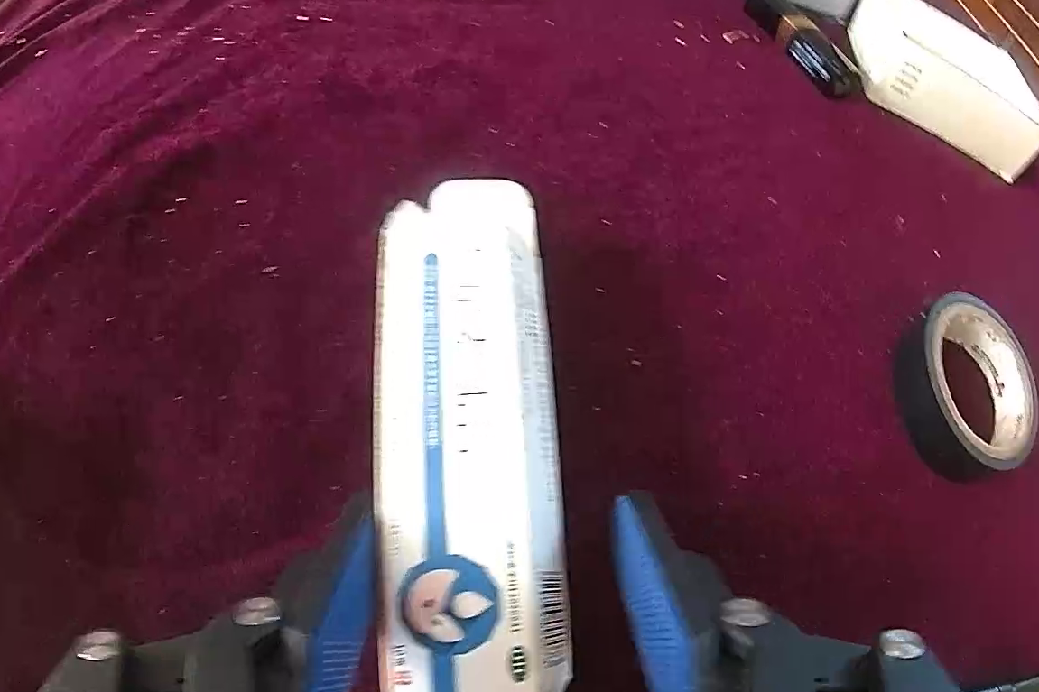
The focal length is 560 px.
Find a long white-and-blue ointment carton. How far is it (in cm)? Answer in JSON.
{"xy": [467, 460], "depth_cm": 10.7}
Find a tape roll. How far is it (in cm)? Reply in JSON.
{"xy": [968, 396], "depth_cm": 13.4}
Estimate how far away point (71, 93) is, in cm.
20.0
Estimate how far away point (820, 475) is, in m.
0.127
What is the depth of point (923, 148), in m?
0.183
